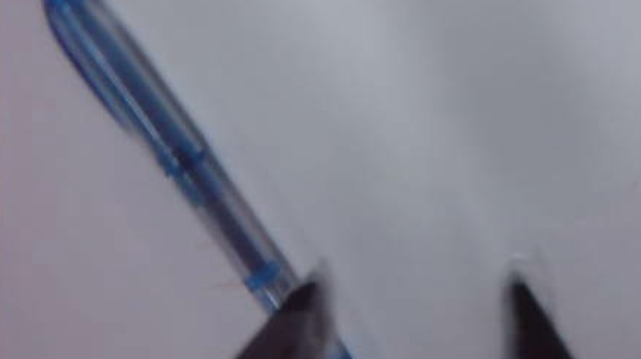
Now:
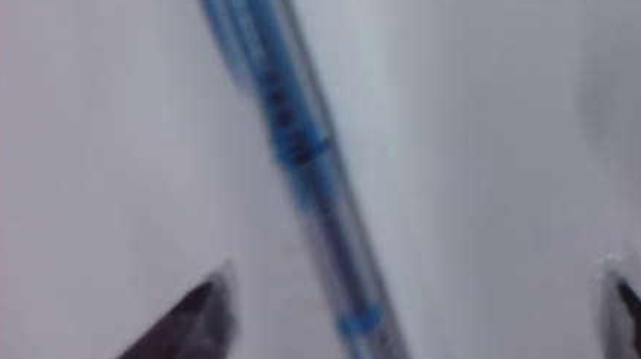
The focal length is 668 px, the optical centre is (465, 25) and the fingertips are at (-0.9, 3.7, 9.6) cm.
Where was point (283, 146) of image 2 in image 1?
[168, 162]
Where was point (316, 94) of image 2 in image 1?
[185, 120]
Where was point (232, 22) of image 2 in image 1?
[107, 85]
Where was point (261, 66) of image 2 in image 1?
[136, 110]
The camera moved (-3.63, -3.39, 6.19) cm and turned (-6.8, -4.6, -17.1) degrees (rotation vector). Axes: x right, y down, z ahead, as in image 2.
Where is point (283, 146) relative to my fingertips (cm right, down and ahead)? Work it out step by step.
In image 1: (168, 162)
Lens distortion: small
With the camera's turn undone = (168, 162) rotated by (6.8, 4.6, 17.1) degrees = (218, -2)
Parallax in y = -2 - 146 = -148 px
Pixels from centre = -2 - 25 = -27 px
Depth = (focal length * move down - pixels from centre * move ahead) / parallax = (668 * (-3.39) - (-27) * 6.19) / (-148) = (-2264.52 - (-167.13)) / (-148) = -2097.39 / (-148) = 14.2 cm
Right of the camera = (x - centre x) * depth / focal length = (283 - 465) * 14.2 / 668 = -3.9 cm
Down from the camera = (y - centre y) * depth / focal length = (146 - 25) * 14.2 / 668 = 2.6 cm
From the fingertips = (right, down, depth) - fingertips = (-3.9, 2.6, 14.2) - (-0.9, 3.7, 9.6) = (-3.0, -1.1, 4.6) cm
Between the fingers? no
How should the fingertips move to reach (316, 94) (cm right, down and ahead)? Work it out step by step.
In image 1: (185, 120)
Lens distortion: small
With the camera's turn undone = (185, 120) rotated by (6.8, 4.6, 17.1) degrees = (243, -36)
Parallax in y = -36 - 94 = -130 px
Pixels from centre = -36 - 25 = -61 px
Depth = (focal length * move down - pixels from centre * move ahead) / parallax = (668 * (-3.39) - (-61) * 6.19) / (-130) = (-2264.52 - (-377.59)) / (-130) = -1886.93 / (-130) = 14.5 cm
Right of the camera = (x - centre x) * depth / focal length = (316 - 465) * 14.5 / 668 = -3.2 cm
Down from the camera = (y - centre y) * depth / focal length = (94 - 25) * 14.5 / 668 = 1.5 cm
From the fingertips = (right, down, depth) - fingertips = (-3.2, 1.5, 14.5) - (-0.9, 3.7, 9.6) = (-2.3, -2.2, 4.9) cm
Between the fingers? no
